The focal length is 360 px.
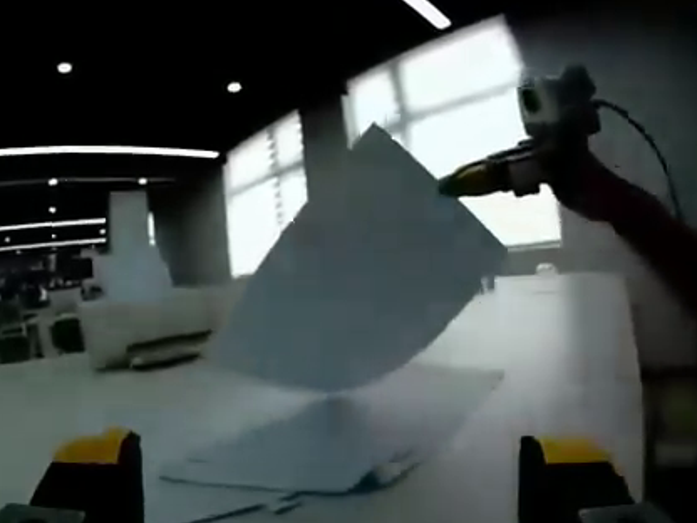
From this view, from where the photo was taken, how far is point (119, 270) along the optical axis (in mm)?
903

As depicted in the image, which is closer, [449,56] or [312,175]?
[449,56]

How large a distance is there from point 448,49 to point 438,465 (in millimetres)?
3099

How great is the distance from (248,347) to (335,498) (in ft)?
0.55

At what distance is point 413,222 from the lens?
1.028 feet

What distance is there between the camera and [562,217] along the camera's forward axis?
208.2 centimetres

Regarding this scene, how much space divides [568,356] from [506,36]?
272.6 centimetres

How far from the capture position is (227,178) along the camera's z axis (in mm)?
4878

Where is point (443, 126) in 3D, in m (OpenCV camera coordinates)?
(0.780, -1.094, 2.657)

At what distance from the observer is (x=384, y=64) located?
295.6cm

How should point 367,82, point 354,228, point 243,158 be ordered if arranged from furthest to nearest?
1. point 243,158
2. point 367,82
3. point 354,228

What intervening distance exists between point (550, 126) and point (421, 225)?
171mm

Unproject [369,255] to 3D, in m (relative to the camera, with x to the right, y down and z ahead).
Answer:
(0.019, -0.005, 0.315)

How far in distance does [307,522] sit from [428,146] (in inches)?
113.77

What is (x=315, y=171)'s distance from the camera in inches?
142.98

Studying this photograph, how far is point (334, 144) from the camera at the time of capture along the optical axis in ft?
11.25

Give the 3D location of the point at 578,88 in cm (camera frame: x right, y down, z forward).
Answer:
(23.0, -17.2, 26.2)

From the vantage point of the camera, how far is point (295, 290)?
31.7 cm

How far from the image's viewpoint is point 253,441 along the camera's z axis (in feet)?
1.05

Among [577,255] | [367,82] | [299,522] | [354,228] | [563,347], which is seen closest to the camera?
[299,522]

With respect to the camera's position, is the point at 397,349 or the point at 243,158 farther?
the point at 243,158

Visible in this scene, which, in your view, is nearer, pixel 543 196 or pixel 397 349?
pixel 397 349

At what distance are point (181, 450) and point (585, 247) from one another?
2.46 metres
